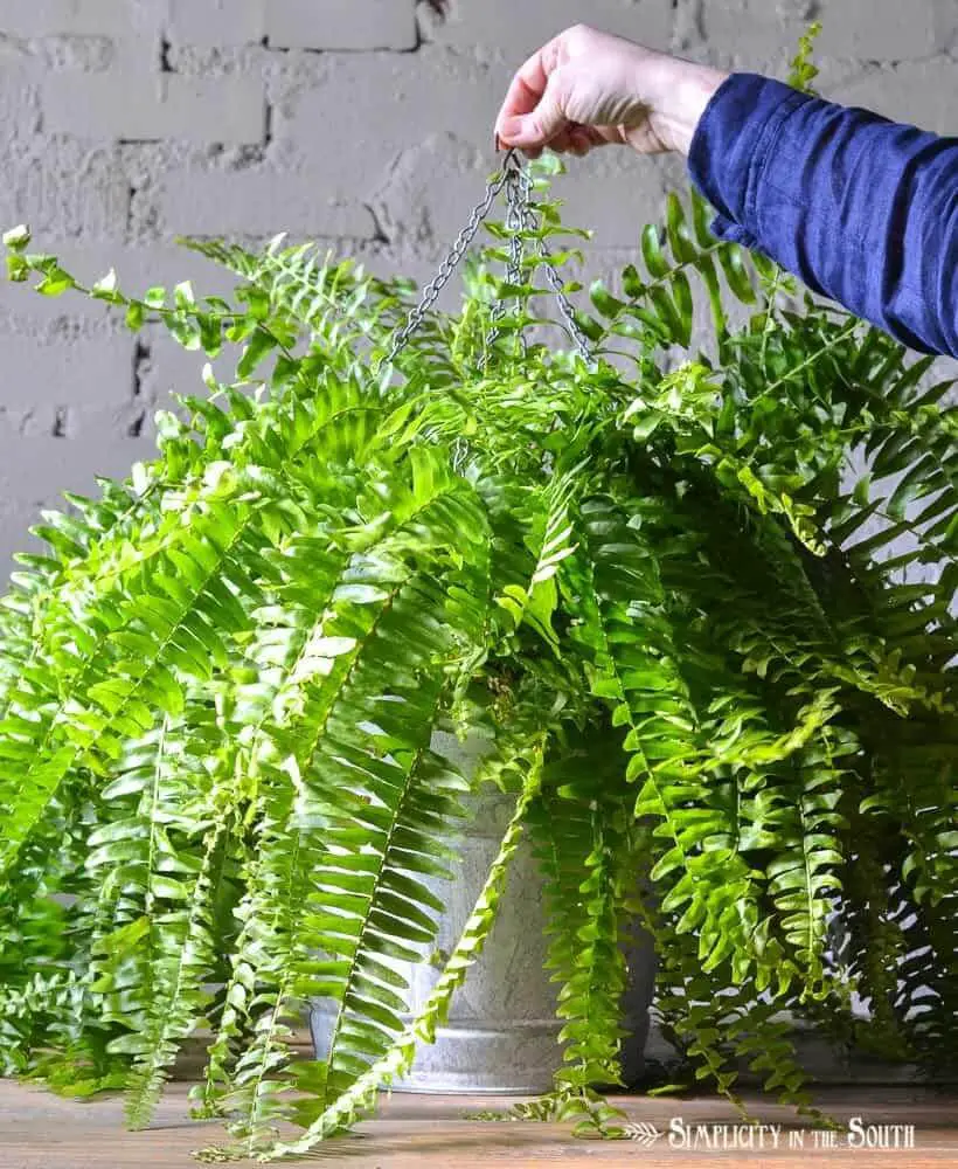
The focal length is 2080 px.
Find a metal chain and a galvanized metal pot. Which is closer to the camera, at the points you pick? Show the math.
Metal chain: at (513, 276), depth ≈ 130.5 cm
Galvanized metal pot: at (500, 980), depth ≈ 114.9 cm
Comparison: 114.9 < 130.5
Closer to the camera: galvanized metal pot
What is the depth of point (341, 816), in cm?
102.0
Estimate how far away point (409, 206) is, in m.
1.910
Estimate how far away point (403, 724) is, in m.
1.042
